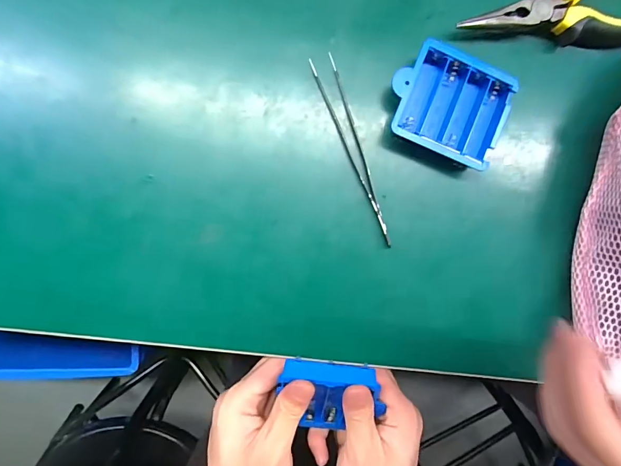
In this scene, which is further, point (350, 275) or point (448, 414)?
point (448, 414)

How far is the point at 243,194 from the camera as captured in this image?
10.21 inches

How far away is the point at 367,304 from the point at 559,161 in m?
0.17

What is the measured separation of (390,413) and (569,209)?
0.20m

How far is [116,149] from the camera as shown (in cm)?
25.5

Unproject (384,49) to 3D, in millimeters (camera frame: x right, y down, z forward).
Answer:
(51, -125, 254)

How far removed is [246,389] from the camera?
0.27 meters

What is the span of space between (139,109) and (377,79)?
157mm

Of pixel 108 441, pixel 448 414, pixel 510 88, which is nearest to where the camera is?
pixel 510 88

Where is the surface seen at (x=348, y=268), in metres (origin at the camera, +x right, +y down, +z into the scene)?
(0.027, 0.025, 0.262)

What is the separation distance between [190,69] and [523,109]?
0.23m

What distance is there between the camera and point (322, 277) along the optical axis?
26.2cm

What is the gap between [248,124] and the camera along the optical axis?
257 millimetres

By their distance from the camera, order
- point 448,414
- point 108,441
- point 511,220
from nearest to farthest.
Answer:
point 511,220 → point 108,441 → point 448,414

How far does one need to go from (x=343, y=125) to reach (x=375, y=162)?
33 mm

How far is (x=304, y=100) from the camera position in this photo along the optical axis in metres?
0.26

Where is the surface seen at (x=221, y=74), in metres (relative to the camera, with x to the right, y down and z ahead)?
(-0.058, -0.105, 0.258)

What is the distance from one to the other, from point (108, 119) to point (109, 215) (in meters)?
0.06

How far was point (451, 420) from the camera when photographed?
0.95 m

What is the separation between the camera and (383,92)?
0.834ft

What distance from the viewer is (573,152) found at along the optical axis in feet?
0.83
